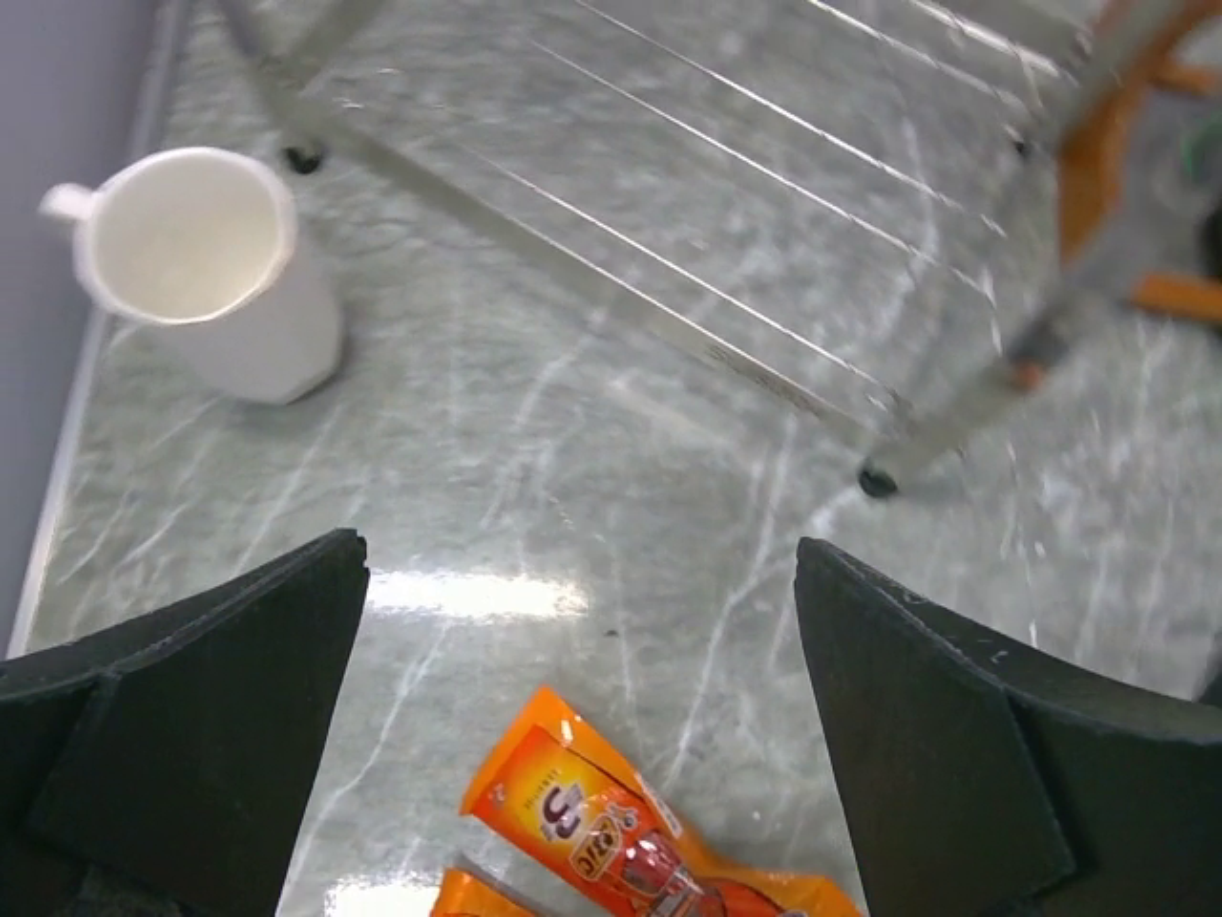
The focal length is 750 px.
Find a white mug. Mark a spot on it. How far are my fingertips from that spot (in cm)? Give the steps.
Where the fingertips would meet: pixel (578, 552), depth ≈ 14.9 cm
White mug: pixel (199, 268), depth ≈ 33.9 cm
Forward = object depth − fingertip depth = 33.9 − 14.9 = 19.0 cm
Right of the fingertips ≈ -18.1 cm
Down from the fingertips ≈ -10.7 cm
Straight-line distance = √(forward² + right² + down²) = √(19.0² + (-18.1)² + (-10.7)²) = 28.3 cm
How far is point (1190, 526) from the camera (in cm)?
41.2
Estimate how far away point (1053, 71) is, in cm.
44.6
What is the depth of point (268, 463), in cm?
39.0
